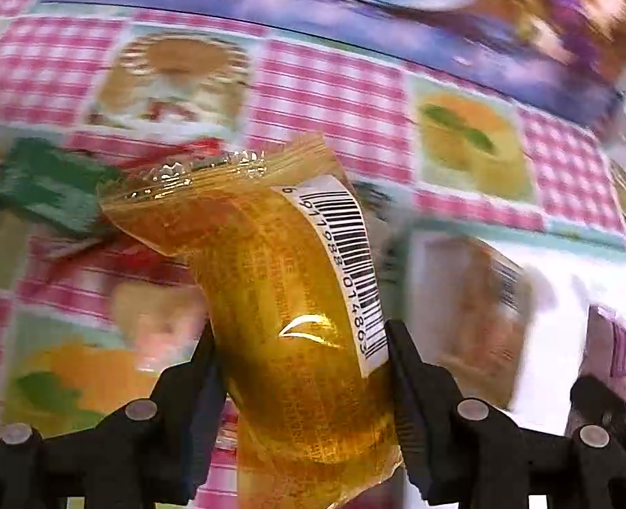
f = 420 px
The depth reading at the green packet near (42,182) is 18.6 cm.
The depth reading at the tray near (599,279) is 31.1 cm.
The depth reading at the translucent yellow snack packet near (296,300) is 9.8 cm.
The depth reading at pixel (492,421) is 7.5 cm.
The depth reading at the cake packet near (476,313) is 24.3 cm.
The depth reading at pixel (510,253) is 28.9 cm.
